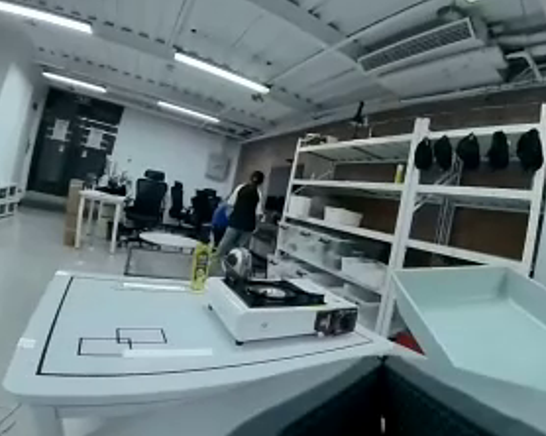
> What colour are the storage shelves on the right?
The storage shelves are white.
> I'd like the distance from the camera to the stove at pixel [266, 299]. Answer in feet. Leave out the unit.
2
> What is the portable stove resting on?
The table in front
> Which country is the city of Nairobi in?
Nairobi is in Kenya.
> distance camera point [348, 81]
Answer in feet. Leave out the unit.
12
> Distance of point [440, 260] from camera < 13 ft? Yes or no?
Yes.
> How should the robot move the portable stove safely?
Make sure it is off and cool, take off anything resting on it, and keep it level while lifting it by its body.
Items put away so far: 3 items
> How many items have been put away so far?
3 items
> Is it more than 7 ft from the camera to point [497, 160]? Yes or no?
No.
